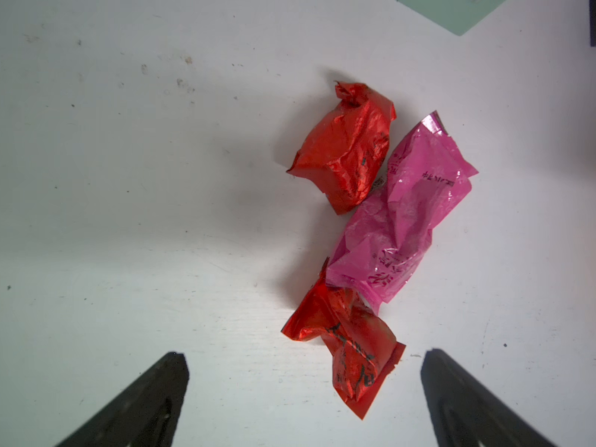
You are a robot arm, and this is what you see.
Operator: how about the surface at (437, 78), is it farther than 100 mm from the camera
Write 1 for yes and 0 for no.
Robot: 1
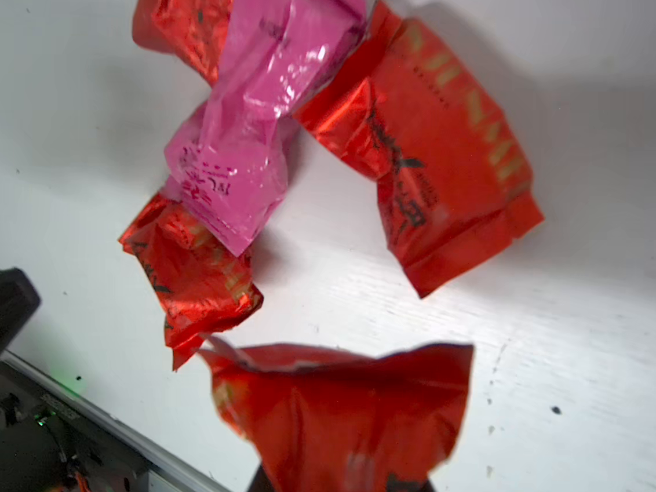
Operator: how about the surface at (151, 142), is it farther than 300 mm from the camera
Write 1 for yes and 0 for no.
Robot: 0
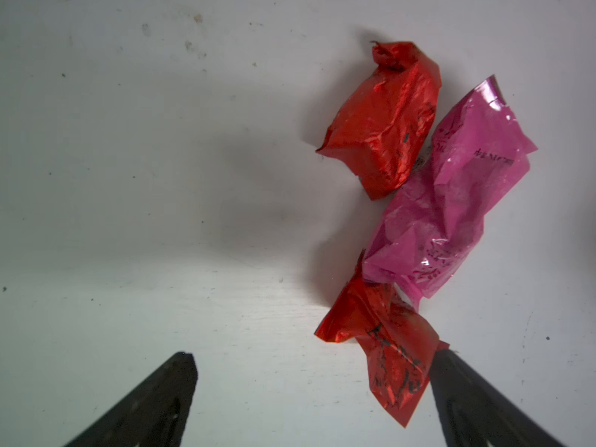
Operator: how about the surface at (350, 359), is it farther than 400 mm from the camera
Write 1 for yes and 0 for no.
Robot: 0
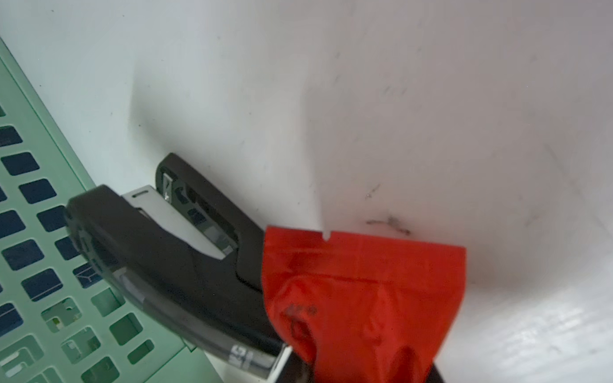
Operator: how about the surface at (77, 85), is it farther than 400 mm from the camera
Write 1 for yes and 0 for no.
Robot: 0
